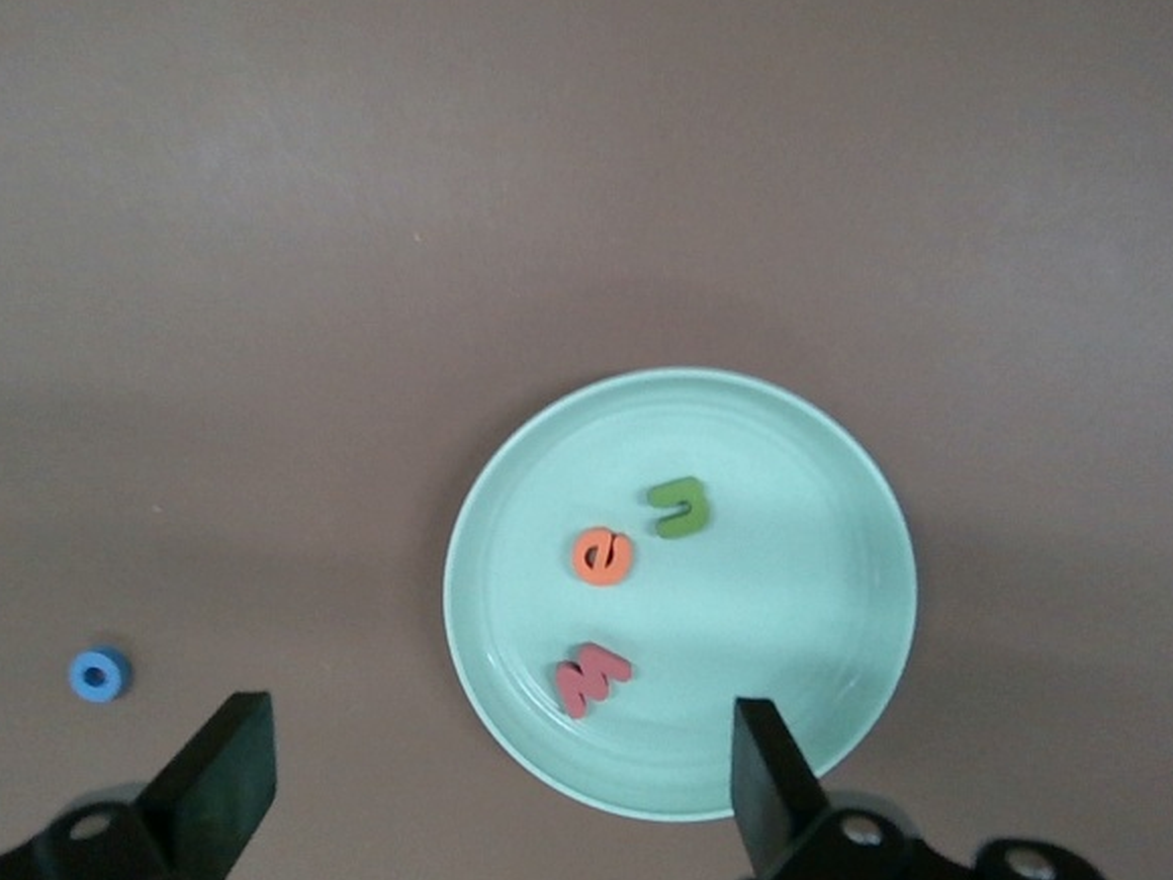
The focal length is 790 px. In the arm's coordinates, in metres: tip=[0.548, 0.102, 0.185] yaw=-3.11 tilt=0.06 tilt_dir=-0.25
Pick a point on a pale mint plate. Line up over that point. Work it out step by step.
Pale mint plate: at (783, 603)
Where the gripper would land: (557, 522)
Gap right in the picture ≈ 0.101 m
Gap up in the picture ≈ -0.038 m
Picture right, in the arm's axes = (cos(yaw), sin(yaw)) = (cos(-3.11), sin(-3.11)) = (-1.000, -0.032)
Picture up, in the arm's axes = (-sin(yaw), cos(yaw)) = (0.032, -1.000)
Move = gap right * picture right + gap up * picture up = 0.101 * (-1.000, -0.032) + (-0.038) * (0.032, -1.000) = (-0.102, 0.035) m
New position = tip + move = (0.548, 0.102) + (-0.102, 0.035) = (0.446, 0.137) m
Length of the move = sqrt((-0.102)^2 + 0.035^2) = 0.108 m
Lined up before the move (within 0.02 m)? 0.108 >= 0.02, so no
